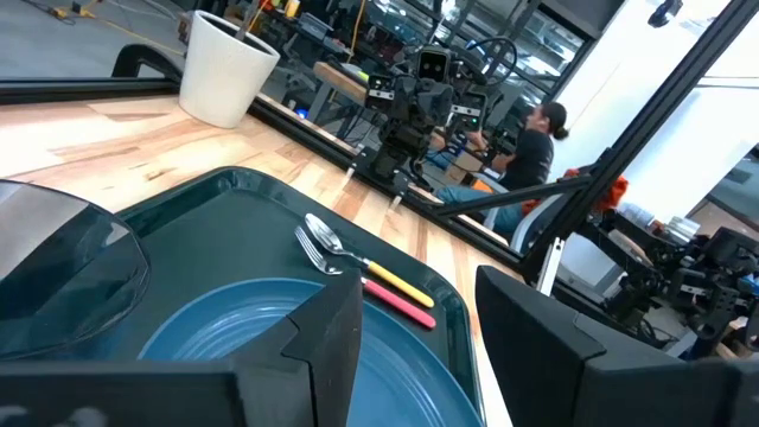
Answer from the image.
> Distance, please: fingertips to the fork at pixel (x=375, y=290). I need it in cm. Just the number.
34.0
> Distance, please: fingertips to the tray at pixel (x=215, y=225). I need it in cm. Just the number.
34.3
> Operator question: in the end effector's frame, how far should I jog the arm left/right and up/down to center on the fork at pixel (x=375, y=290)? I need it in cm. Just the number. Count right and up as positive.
-2.0, -17.4
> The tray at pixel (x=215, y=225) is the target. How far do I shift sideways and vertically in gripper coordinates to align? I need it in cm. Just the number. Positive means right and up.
-18.6, -8.9
